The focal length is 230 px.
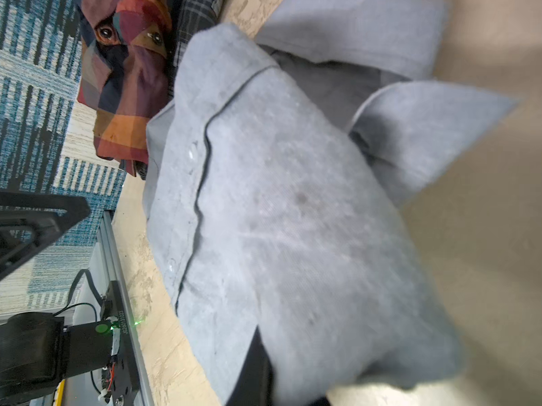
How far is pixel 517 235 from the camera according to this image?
8.9cm

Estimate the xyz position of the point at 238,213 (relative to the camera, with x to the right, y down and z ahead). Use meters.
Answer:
(-0.014, 0.004, 0.102)

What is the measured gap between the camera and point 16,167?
458 millimetres

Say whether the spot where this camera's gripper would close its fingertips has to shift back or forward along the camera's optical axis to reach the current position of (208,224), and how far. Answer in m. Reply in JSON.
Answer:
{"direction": "forward", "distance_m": 0.041}

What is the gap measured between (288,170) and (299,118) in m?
0.019

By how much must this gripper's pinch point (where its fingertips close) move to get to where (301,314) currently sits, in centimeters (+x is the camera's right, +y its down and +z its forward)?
(0.8, -1.6, -2.3)

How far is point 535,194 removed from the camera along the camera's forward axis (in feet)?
0.286

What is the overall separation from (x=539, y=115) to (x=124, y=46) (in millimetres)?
388

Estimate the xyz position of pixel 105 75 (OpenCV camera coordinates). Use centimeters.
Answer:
(-20.0, -14.5, 28.1)

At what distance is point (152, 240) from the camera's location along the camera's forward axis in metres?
0.203

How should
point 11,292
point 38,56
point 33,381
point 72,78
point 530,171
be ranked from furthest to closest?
point 11,292 → point 72,78 → point 38,56 → point 33,381 → point 530,171

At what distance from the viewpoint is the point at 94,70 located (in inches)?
11.70

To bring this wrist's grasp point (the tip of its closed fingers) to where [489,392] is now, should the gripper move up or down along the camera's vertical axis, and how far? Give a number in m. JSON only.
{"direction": "down", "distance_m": 0.021}

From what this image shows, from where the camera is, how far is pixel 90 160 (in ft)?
1.712

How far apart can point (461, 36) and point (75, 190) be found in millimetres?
685

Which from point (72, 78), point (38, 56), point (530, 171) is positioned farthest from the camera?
point (72, 78)

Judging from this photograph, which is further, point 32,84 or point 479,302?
point 32,84

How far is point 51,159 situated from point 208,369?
563 millimetres

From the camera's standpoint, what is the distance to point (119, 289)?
16.41 inches

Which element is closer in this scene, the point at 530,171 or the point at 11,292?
the point at 530,171

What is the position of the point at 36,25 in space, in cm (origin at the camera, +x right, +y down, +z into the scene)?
(-39.1, -27.9, 39.1)

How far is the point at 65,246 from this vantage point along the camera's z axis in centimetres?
56.9

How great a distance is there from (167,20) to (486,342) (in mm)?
378

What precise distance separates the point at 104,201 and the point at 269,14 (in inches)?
22.26

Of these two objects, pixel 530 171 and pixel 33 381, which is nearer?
pixel 530 171

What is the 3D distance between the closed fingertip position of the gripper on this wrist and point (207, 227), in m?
0.069

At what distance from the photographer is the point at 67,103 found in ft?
1.499
